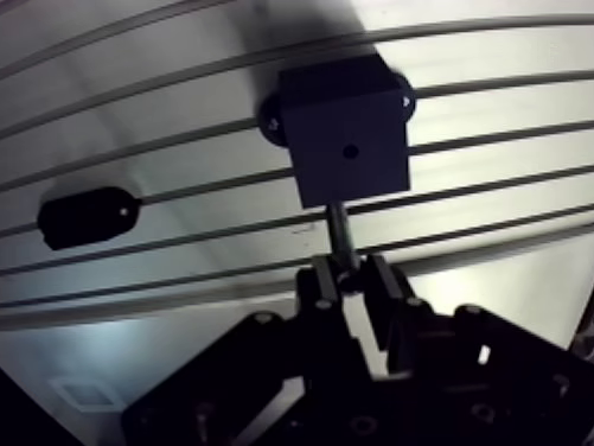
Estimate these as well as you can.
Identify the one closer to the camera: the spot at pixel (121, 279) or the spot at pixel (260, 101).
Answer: the spot at pixel (260, 101)
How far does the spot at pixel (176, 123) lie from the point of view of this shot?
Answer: around 33.5 cm
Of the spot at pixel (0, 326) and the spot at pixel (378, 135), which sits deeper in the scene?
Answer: the spot at pixel (0, 326)
